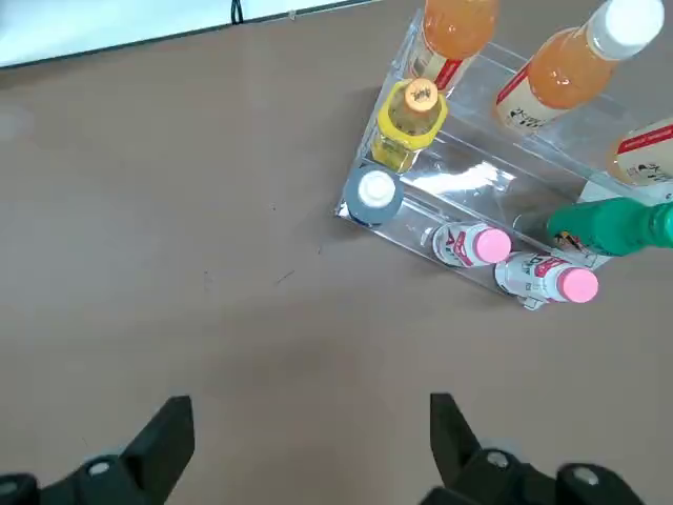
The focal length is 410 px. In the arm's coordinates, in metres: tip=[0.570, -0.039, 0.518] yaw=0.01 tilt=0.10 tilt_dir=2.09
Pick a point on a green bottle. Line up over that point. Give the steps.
Green bottle: at (617, 226)
Spot straight below the gripper: (350, 279)
Offset right in the picture ≈ 0.284 m
Offset up in the picture ≈ 0.073 m
Picture right, in the arm's axes = (cos(yaw), sin(yaw)) = (cos(0.01), sin(0.01)) = (1.000, 0.010)
Picture up, in the arm's axes = (-sin(yaw), cos(yaw)) = (-0.010, 1.000)
Move = offset right * picture right + offset up * picture up = 0.284 * (1.000, 0.010) + 0.073 * (-0.010, 1.000) = (0.283, 0.076) m
Goal = tip + move = (0.570, -0.039) + (0.283, 0.076) = (0.853, 0.037) m
Distance to move = sqrt(0.283^2 + 0.076^2) = 0.293 m
Lined up to begin with (within 0.02 m)? 0.293 >= 0.02, so no
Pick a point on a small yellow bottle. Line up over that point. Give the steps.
Small yellow bottle: at (412, 115)
Spot straight below the gripper: (350, 279)
Offset right in the picture ≈ 0.065 m
Offset up in the picture ≈ 0.171 m
Picture right, in the arm's axes = (cos(yaw), sin(yaw)) = (cos(0.01), sin(0.01)) = (1.000, 0.010)
Picture up, in the arm's axes = (-sin(yaw), cos(yaw)) = (-0.010, 1.000)
Move = offset right * picture right + offset up * picture up = 0.065 * (1.000, 0.010) + 0.171 * (-0.010, 1.000) = (0.063, 0.172) m
Goal = tip + move = (0.570, -0.039) + (0.063, 0.172) = (0.633, 0.133) m
Distance to move = sqrt(0.063^2 + 0.172^2) = 0.183 m
Lined up to begin with (within 0.02 m)? 0.183 >= 0.02, so no
